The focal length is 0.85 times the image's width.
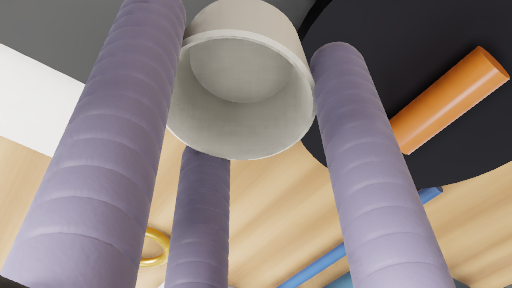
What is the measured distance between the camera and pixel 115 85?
7.7cm

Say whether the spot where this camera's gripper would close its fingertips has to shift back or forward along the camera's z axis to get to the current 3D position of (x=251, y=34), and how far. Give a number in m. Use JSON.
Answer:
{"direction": "back", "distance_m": 0.029}

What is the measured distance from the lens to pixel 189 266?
0.111 meters

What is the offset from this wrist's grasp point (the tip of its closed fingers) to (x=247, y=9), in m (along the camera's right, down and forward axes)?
(0.005, -0.016, -0.015)

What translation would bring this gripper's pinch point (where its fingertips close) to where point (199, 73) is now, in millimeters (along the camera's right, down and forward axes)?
(-12, -1, 7)

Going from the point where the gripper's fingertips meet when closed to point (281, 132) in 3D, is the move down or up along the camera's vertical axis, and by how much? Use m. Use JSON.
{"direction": "down", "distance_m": 0.019}

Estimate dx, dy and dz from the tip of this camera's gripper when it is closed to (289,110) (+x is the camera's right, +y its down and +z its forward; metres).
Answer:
(0.018, 0.012, 0.001)

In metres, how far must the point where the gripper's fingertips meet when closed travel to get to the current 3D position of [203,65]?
0.012

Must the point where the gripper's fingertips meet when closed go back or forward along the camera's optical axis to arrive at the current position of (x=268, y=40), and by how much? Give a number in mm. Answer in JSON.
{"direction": "back", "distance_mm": 28}

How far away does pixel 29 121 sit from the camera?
0.323 meters

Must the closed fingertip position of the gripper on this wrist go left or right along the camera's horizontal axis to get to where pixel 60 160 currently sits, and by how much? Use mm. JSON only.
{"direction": "left", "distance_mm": 22}

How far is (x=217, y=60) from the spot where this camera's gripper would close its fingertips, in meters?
0.008

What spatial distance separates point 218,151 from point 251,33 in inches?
1.78

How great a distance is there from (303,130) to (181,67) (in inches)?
1.69

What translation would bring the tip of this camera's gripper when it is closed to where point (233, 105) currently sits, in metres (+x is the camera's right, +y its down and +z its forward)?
(-0.001, 0.009, 0.014)

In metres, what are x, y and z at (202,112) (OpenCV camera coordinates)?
(-0.018, -0.011, 0.146)

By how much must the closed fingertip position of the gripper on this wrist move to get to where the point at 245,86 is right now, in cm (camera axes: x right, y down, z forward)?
(0.4, 0.3, 0.9)

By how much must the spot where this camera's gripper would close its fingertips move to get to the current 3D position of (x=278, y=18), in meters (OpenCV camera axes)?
(0.014, -0.014, -0.011)

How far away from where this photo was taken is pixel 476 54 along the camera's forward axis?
228mm

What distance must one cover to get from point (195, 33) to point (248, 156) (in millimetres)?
46
